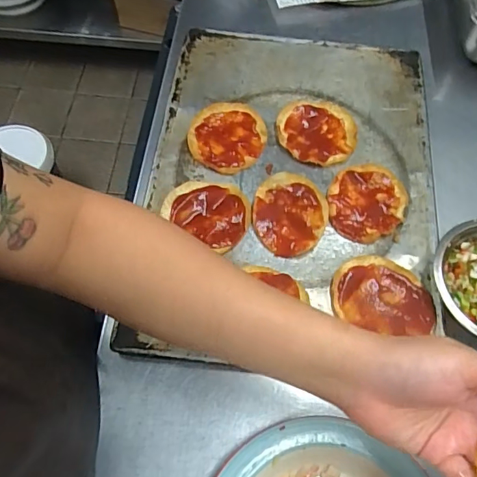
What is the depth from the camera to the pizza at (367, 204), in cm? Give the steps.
Edges: (327, 202), (408, 202)
Physical span across the line of sight ~ 9.4 cm
Span in the image = 408 - 327 = 81 px
Focal length ~ 460 px
Distance = focal length * physical span / span in the image = 460 * 9.4 / 81 = 53.4 cm
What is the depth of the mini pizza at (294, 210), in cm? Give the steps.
Edges: (288, 173), (288, 258)
Physical span across the line of sight ~ 9.8 cm
Span in the image = 258 - 173 = 85 px
Distance = focal length * physical span / span in the image = 460 * 9.8 / 85 = 53.0 cm
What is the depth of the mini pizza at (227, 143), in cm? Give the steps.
Edges: (186, 137), (267, 137)
Physical span across the line of sight ~ 10.1 cm
Span in the image = 267 - 186 = 81 px
Distance = focal length * physical span / span in the image = 460 * 10.1 / 81 = 57.4 cm
